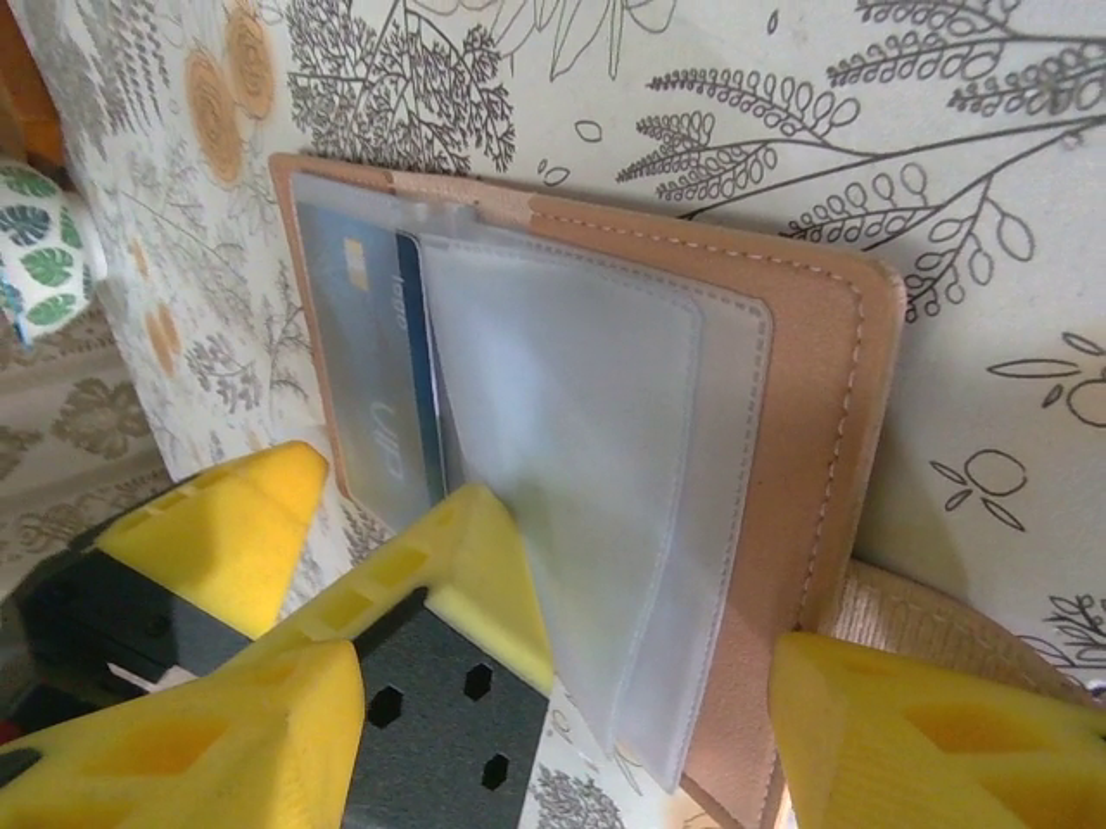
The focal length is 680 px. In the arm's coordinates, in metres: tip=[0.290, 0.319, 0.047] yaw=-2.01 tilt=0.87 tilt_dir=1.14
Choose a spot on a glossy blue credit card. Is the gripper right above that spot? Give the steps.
Glossy blue credit card: at (363, 266)
Where the gripper would land: (686, 588)
Gap right in the picture ≈ -0.091 m
Gap up in the picture ≈ 0.038 m
Picture right, in the arm's axes = (cos(yaw), sin(yaw)) = (cos(-2.01), sin(-2.01)) = (-0.425, -0.905)
Picture up, in the arm's axes = (-sin(yaw), cos(yaw)) = (0.905, -0.425)
Move = gap right × picture right + gap up × picture up = -0.091 × (-0.425, -0.905) + 0.038 × (0.905, -0.425) = (0.073, 0.066) m
New position = tip + move = (0.290, 0.319) + (0.073, 0.066) = (0.363, 0.385) m
Length of the move = √(0.073² + 0.066²) = 0.098 m
Lined up (within 0.02 m)? 0.098 ≥ 0.02, so no
